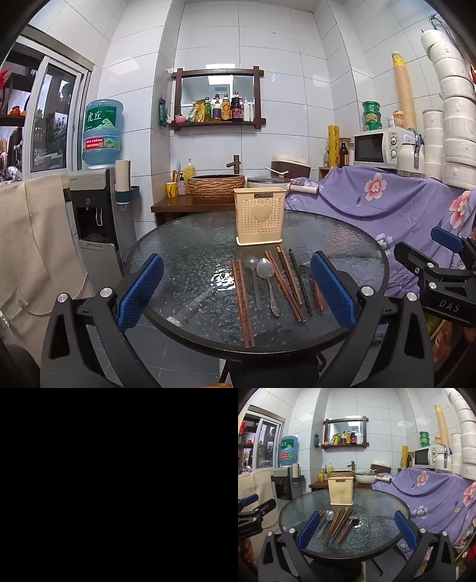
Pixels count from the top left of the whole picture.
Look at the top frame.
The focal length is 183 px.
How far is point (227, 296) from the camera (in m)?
0.298
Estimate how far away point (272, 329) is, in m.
0.217
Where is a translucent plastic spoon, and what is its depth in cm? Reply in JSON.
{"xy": [254, 274], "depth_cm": 36.7}
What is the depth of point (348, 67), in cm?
101.0
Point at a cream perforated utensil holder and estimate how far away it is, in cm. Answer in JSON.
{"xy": [259, 215], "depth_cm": 49.8}
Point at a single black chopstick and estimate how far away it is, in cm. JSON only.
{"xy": [301, 284], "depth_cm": 31.9}
